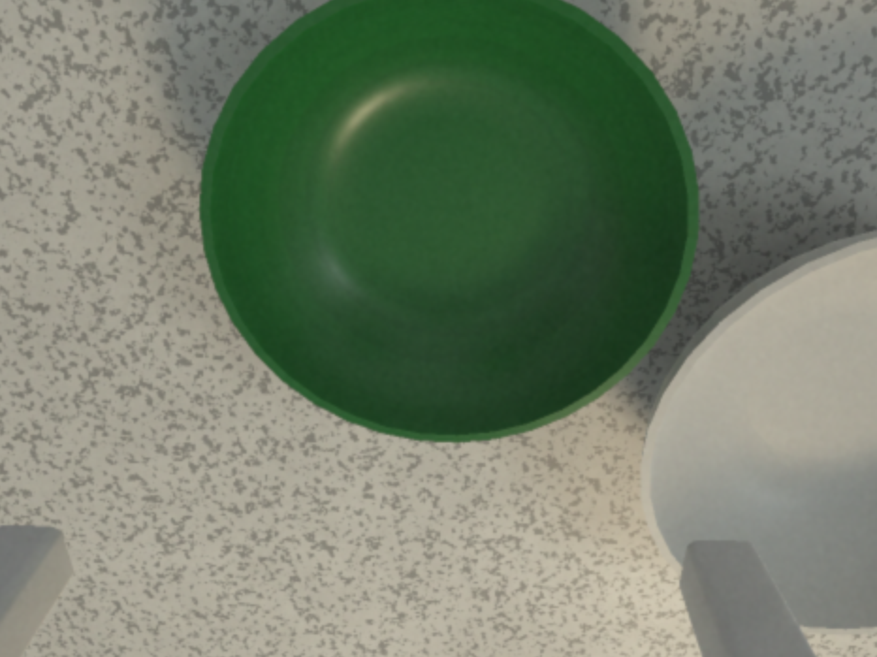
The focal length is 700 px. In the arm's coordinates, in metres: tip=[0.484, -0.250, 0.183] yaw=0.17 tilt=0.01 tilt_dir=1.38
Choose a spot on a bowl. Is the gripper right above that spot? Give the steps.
Bowl: at (448, 208)
Going straight down, the gripper lands at: (428, 208)
Offset right in the image ≈ 0.007 m
Offset up in the image ≈ 0.000 m
Image right, in the arm's axes = (cos(yaw), sin(yaw)) = (cos(0.17), sin(0.17)) = (0.986, 0.169)
Image up, in the arm's axes = (-sin(yaw), cos(yaw)) = (-0.169, 0.986)
Move = offset right × image right + offset up × image up = 0.007 × (0.986, 0.169) + 0.000 × (-0.169, 0.986) = (0.007, 0.001) m
Goal = tip + move = (0.484, -0.250) + (0.007, 0.001) = (0.491, -0.249) m
Distance to move = √(0.007² + 0.001²) = 0.007 m
Lined up (within 0.02 m)? 0.007 < 0.02, so yes
